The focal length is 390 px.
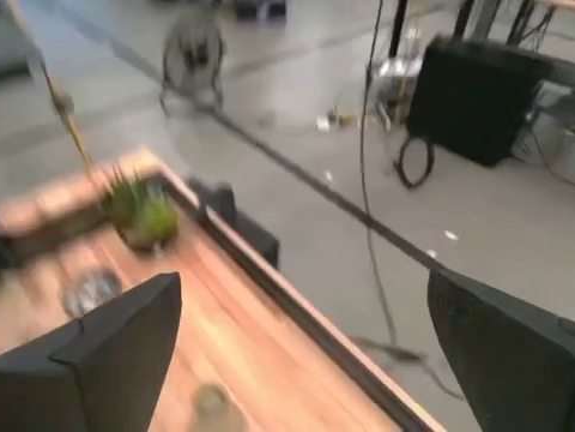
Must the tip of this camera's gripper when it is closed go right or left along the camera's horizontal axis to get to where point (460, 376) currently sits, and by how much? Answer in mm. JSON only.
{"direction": "right", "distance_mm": 35}

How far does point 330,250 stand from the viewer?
6.224 ft

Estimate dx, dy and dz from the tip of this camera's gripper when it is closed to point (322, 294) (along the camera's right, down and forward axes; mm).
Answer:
(146, 325, 1595)

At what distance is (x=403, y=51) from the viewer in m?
3.086

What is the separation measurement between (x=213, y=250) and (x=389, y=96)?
2.499 meters

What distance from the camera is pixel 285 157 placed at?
2.456 m

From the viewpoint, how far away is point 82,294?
1.627ft

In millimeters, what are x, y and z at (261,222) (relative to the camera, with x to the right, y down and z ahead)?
(-137, 35, 2020)

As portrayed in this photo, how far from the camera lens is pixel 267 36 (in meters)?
4.013

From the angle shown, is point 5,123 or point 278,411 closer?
point 278,411

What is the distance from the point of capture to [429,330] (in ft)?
5.245

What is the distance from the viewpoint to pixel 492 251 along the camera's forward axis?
1.922 metres

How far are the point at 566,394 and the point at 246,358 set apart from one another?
50.8 centimetres

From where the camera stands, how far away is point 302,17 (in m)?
4.450

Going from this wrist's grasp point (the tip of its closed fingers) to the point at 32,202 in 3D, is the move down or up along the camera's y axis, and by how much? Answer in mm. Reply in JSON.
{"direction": "up", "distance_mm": 46}

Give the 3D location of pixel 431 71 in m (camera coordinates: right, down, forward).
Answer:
(0.858, -0.861, 2.343)

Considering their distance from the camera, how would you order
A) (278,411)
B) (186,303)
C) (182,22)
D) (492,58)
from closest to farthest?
1. (278,411)
2. (186,303)
3. (492,58)
4. (182,22)

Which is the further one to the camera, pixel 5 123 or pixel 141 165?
pixel 5 123

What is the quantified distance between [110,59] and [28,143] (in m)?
1.421

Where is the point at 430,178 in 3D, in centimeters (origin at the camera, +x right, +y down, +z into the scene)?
(84.8, -22.4, 233.8)

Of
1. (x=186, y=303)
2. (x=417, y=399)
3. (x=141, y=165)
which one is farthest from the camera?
(x=417, y=399)

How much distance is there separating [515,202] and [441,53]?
941 mm

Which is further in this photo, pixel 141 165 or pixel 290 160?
pixel 290 160

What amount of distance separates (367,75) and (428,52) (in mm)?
949

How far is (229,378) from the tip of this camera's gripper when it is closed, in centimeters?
45.5

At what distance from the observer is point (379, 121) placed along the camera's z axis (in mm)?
2810

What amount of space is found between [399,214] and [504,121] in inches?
32.58
